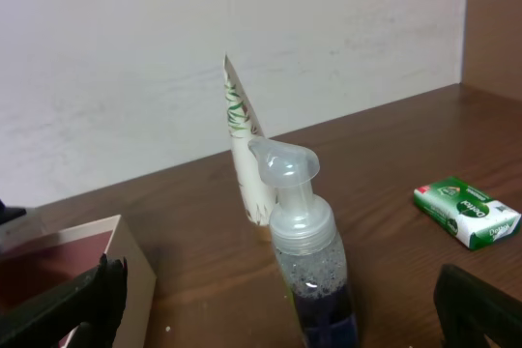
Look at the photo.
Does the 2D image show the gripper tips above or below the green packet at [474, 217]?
The gripper tips appear below the green packet at [474, 217] in the 2D image.
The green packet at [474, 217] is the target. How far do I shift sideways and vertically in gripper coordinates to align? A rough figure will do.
Shift 7 in to the right and 4 in down.
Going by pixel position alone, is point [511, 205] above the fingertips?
Yes.
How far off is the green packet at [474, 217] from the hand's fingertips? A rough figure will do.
Around 11 in to the green packet at [474, 217].
